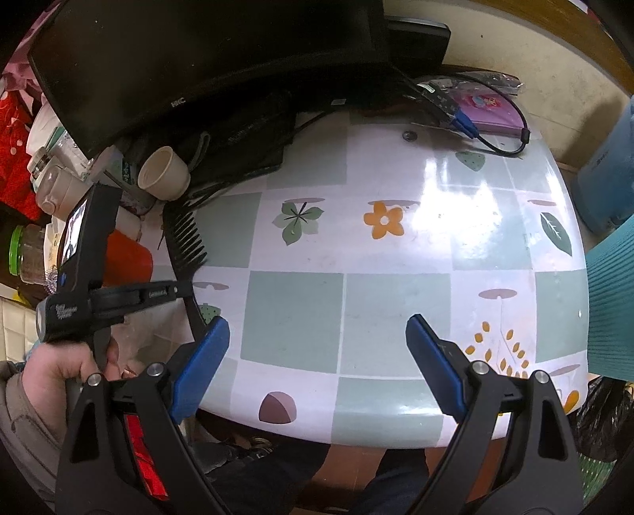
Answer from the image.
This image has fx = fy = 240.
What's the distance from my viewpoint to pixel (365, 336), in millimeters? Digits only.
208
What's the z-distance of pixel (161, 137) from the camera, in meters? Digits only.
0.326
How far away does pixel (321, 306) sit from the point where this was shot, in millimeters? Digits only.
226
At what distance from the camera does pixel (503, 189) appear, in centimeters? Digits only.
21.4
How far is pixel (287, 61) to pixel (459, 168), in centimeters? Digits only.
22.5
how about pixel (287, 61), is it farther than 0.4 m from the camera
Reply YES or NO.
NO
